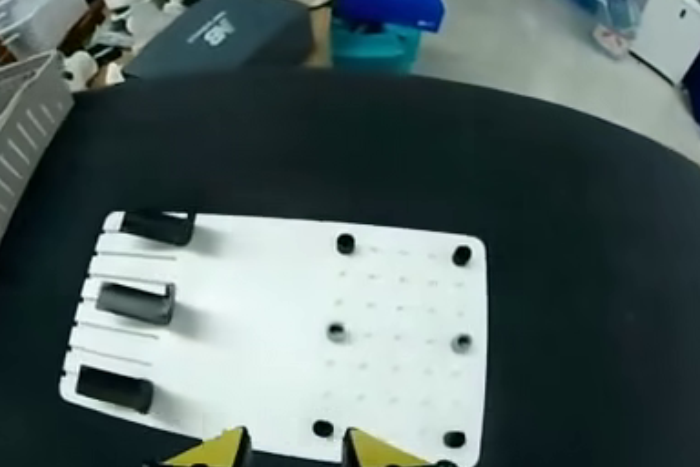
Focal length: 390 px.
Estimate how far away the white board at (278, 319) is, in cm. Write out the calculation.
Physical size ≈ 15.8 cm
Edge pixels: (268, 451), (286, 220)
Apparent size = sqrt((286 - 268)^2 + (451 - 220)^2) = 232 px
Distance = focal length * physical size / apparent size = 390 * 15.8 / 232 = 26.6 cm
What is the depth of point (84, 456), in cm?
23.5
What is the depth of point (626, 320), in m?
0.22
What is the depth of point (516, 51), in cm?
139.2
